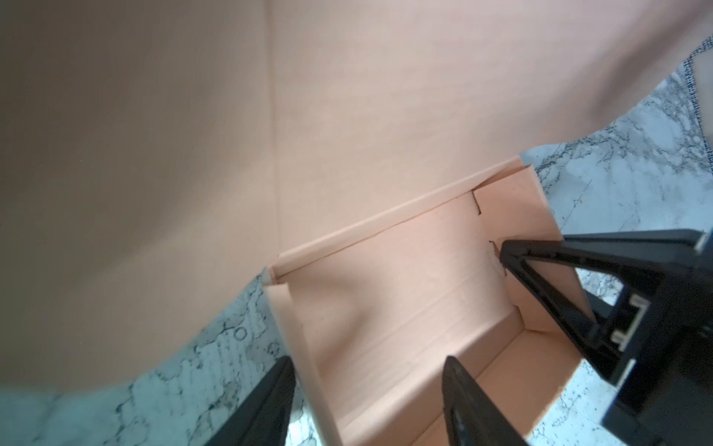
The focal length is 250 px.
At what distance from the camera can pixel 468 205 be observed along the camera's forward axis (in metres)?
0.17

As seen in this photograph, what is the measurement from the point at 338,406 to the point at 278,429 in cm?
4.5

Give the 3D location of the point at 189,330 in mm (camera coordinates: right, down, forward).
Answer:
(-71, 39, 101)

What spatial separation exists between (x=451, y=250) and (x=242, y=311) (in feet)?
0.40

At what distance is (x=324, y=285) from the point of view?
0.404 ft

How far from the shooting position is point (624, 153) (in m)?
0.27

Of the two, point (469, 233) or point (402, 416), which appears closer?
point (402, 416)

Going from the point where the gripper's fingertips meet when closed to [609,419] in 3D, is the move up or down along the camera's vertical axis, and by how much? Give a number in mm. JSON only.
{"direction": "down", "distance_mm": 18}

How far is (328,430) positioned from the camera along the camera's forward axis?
0.08 metres

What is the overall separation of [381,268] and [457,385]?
67mm

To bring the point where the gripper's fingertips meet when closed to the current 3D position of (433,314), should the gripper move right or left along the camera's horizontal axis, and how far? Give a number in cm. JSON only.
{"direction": "right", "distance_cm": 4.1}

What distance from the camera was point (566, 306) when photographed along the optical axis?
13.5 centimetres

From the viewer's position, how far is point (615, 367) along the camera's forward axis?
109 millimetres

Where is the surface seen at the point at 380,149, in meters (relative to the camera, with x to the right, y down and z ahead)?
(0.004, -0.018, 0.063)

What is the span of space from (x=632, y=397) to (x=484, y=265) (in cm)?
8.6

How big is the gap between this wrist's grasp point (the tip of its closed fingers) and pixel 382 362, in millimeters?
39

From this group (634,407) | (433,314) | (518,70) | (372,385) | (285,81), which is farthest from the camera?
(433,314)

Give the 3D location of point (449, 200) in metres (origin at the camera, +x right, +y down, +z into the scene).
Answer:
(0.055, -0.016, 0.161)

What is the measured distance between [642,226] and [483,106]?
328 millimetres

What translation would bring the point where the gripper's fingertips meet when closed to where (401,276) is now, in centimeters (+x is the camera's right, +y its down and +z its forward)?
(2.1, -2.4, 4.6)

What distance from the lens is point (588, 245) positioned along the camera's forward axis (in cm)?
12.0

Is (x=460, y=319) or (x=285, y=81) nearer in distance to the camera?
(x=285, y=81)

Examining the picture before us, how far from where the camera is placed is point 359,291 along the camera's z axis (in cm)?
13.1

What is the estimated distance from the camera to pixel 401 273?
142 millimetres

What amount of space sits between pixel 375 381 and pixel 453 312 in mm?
60

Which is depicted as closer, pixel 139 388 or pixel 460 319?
pixel 139 388

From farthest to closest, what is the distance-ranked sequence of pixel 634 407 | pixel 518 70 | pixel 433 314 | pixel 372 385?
pixel 433 314
pixel 372 385
pixel 634 407
pixel 518 70
